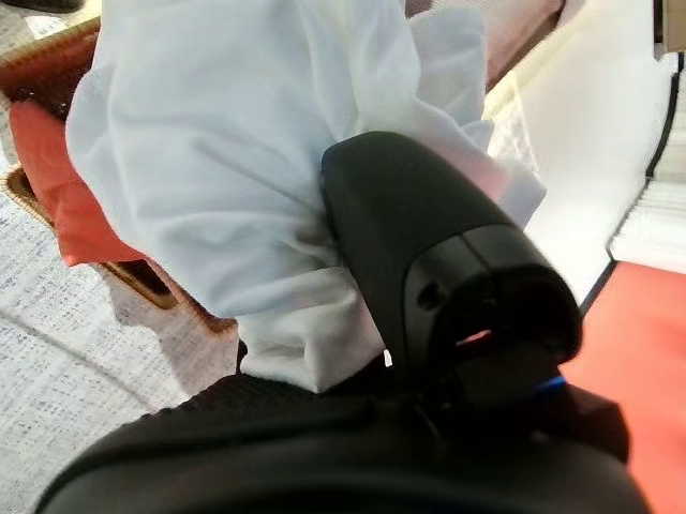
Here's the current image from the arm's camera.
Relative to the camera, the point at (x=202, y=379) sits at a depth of 29.1in.
